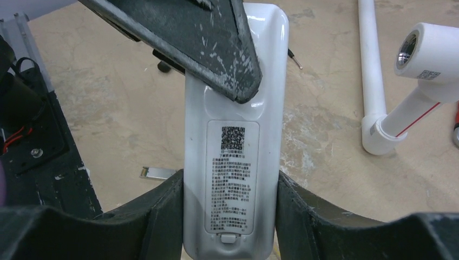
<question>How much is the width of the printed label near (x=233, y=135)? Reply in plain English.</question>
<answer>2.3 cm</answer>
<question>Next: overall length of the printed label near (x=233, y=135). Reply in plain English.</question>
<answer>Probably 5.2 cm.</answer>
